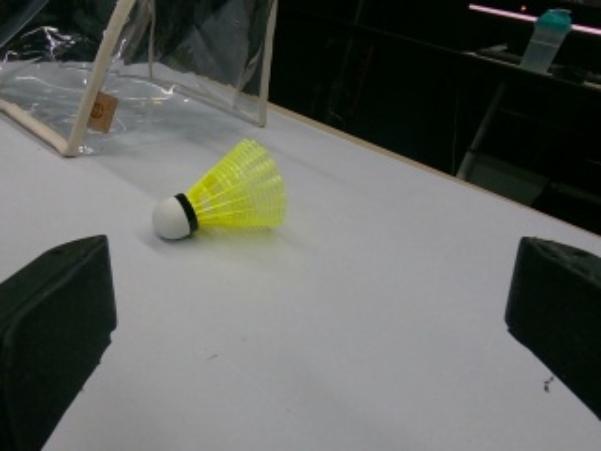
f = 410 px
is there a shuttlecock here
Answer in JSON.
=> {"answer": true}
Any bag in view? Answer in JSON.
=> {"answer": true}
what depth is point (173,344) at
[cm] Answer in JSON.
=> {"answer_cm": 18.7}
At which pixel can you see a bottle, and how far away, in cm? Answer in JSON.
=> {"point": [547, 38], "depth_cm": 100.8}
